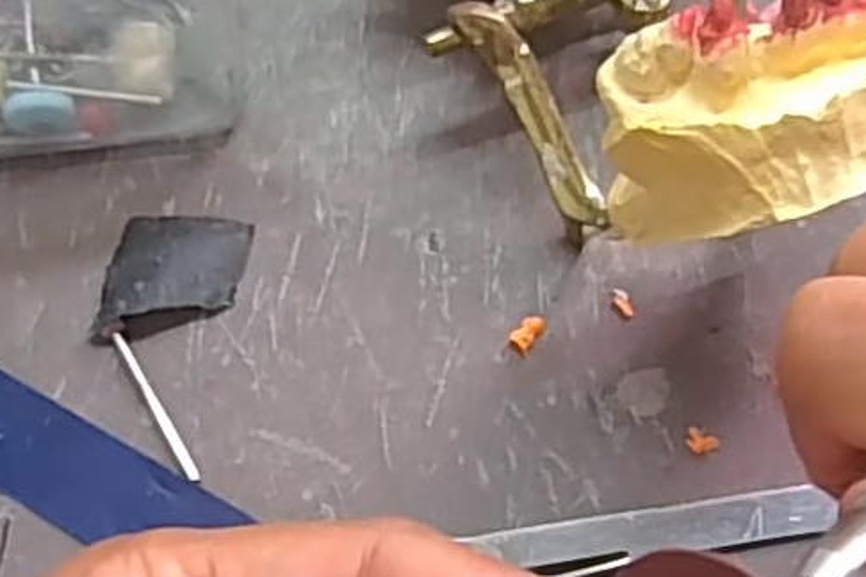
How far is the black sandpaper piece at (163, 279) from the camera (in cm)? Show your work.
Opposite edges: (91, 337), (253, 228)
Actual size ≈ 4.1 cm
Apparent size = √((253 - 91)² + (337 - 228)²) = 195 px
Focal length ≈ 1110 px
Depth = focal length · actual size / apparent size = 1110 · 4.1 / 195 = 23.3 cm
